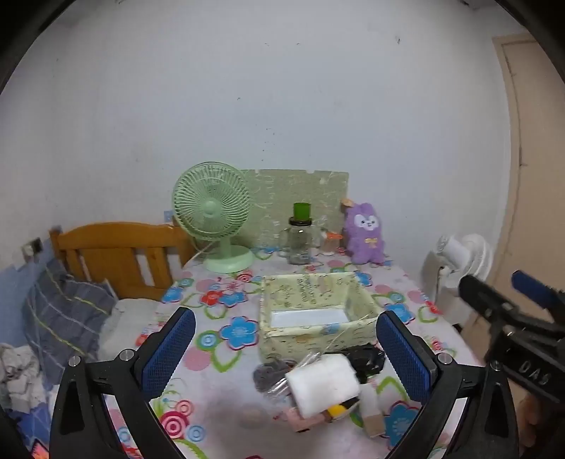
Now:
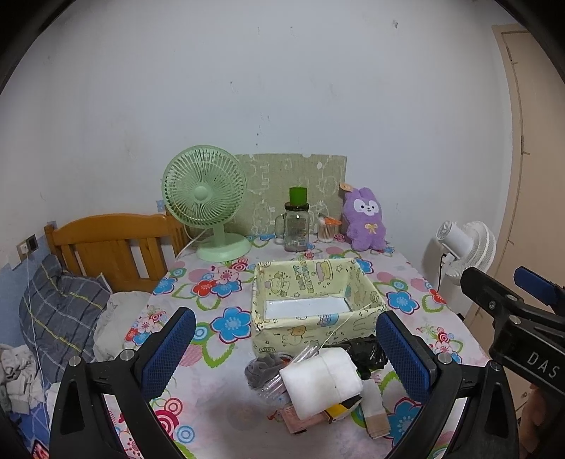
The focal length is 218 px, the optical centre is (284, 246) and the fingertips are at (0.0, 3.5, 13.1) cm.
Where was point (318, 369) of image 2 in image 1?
[320, 373]
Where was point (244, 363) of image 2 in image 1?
[252, 368]
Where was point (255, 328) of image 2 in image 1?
[263, 336]
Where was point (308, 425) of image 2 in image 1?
[311, 424]
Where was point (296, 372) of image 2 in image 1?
[300, 375]
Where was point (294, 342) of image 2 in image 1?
[298, 349]
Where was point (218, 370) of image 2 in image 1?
[226, 374]
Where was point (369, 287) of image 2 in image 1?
[368, 300]
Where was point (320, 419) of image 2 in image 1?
[321, 419]
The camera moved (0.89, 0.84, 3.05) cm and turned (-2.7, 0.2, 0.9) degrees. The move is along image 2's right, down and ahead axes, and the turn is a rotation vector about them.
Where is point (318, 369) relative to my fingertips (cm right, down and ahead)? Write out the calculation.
Match in image 1: (320, 373)
Lens distortion: too large to triangulate
Depth ≈ 22.9 cm
Right of the camera ≈ 4.0 cm
Down from the camera ≈ 14.8 cm
From the fingertips = (right, down, depth) − fingertips = (4.0, 14.8, 22.9) − (0.0, 3.5, 13.1) = (4.0, 11.3, 9.8) cm
Would the fingertips close on that exact spot? no
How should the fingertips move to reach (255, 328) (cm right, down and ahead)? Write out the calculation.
Match in image 1: (263, 336)
Lens distortion: small
With the camera's turn undone = (263, 336) rotated by (2.7, -0.2, -0.9) degrees = (264, 325)
Parallax in x = 264 − 255 = 9 px, too small to triangulate
Depth ≈ 27.0 cm
Right of the camera ≈ -3.8 cm
Down from the camera ≈ 10.7 cm
From the fingertips = (right, down, depth) − fingertips = (-3.8, 10.7, 27.0) − (0.0, 3.5, 13.1) = (-3.8, 7.2, 13.9) cm
Would the fingertips close on that exact spot? no
